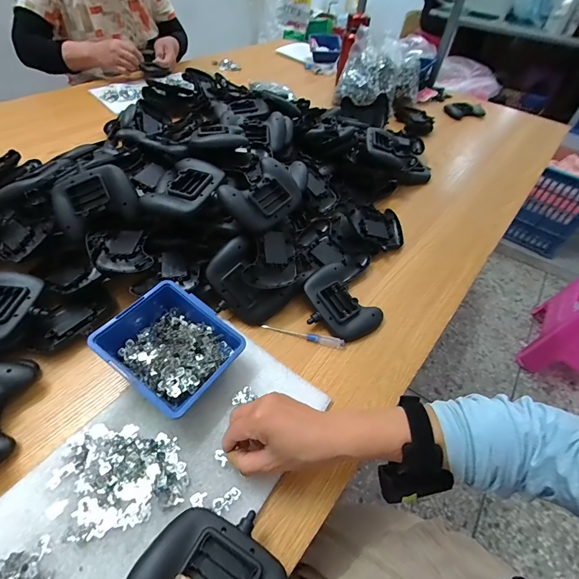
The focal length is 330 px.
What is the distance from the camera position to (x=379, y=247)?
583 mm

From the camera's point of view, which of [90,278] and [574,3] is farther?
[574,3]

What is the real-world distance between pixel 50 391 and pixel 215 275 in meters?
0.244

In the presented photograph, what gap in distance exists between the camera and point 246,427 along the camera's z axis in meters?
0.319

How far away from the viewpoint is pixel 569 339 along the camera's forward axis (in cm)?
111.1

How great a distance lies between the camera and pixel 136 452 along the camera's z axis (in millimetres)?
355

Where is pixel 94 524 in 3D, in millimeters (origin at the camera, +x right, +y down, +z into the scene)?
(-186, 223, 315)

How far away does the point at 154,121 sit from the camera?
717mm

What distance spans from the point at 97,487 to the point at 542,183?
173.2 cm

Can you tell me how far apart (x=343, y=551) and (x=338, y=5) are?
2.815 meters

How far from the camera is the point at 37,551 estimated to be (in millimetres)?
298

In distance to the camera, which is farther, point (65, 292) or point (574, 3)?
point (574, 3)

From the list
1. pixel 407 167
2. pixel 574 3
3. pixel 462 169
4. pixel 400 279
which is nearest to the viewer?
pixel 400 279

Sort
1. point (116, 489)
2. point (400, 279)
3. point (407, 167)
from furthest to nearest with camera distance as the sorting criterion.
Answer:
point (407, 167) > point (400, 279) > point (116, 489)

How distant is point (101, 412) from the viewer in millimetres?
385

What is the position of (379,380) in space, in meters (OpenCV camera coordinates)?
(0.120, 0.121, 0.442)

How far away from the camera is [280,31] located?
6.341 ft

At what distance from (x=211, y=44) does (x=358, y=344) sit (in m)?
2.361

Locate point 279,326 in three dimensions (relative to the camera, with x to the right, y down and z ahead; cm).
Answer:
(-1.6, 5.5, 50.0)

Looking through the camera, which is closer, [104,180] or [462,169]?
[104,180]

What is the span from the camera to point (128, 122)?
631 mm

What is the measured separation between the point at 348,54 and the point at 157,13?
67.6 centimetres

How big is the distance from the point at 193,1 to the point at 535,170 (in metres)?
2.112
